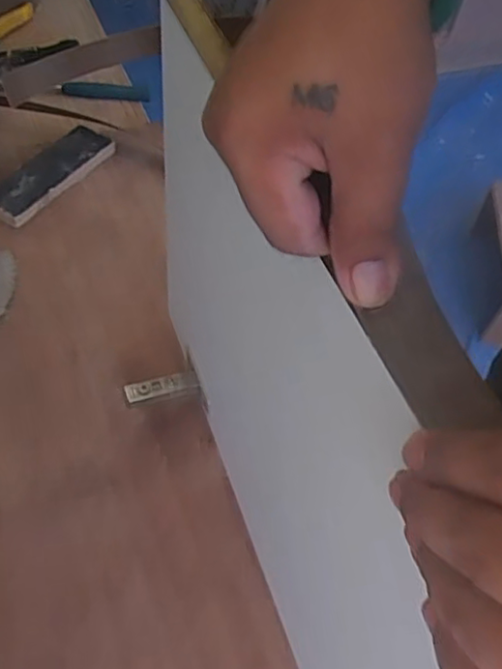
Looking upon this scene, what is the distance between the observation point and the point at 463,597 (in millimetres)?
183

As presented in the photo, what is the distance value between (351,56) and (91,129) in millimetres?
676

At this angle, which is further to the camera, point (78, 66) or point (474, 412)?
point (78, 66)

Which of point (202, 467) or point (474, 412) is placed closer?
point (474, 412)

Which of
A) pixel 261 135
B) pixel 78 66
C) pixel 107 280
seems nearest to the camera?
pixel 261 135

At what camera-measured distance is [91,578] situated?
1.695ft

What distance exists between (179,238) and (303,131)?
0.326m

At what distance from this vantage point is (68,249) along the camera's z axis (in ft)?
2.273

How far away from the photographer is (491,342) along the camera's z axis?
55.31 inches

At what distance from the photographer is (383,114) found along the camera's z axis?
7.99 inches

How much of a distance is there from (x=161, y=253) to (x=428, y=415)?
53.5 centimetres

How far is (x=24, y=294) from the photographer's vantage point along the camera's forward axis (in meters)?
0.653

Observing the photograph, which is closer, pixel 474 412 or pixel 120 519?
pixel 474 412

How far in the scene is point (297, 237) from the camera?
237mm

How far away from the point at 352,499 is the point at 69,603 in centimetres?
22.8

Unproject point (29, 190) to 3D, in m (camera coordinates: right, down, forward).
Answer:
(-0.256, -0.165, 0.721)

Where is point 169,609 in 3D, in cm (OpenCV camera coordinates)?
(-6.2, 20.5, 51.2)

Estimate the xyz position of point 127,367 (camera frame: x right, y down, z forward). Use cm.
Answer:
(-11.9, 3.1, 62.5)

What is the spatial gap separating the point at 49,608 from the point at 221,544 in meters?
0.138

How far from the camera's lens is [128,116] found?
846 mm

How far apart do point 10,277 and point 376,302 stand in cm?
51.3

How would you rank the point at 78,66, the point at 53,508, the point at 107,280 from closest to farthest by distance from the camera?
the point at 53,508
the point at 78,66
the point at 107,280

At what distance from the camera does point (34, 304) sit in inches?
25.51
